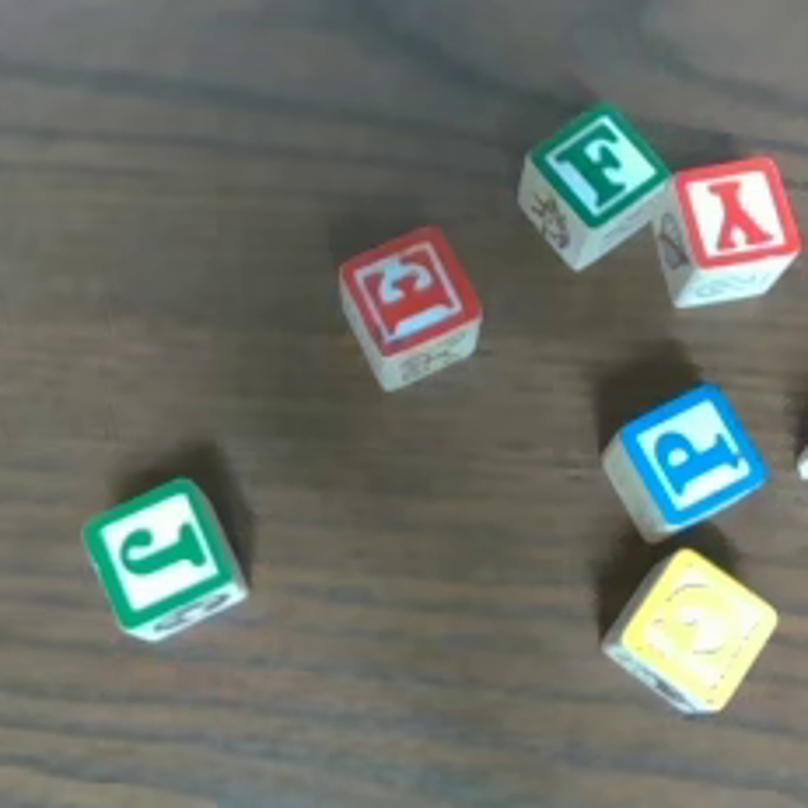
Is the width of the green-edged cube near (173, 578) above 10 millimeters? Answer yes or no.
Yes.
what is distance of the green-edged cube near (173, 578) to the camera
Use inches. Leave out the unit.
11.1
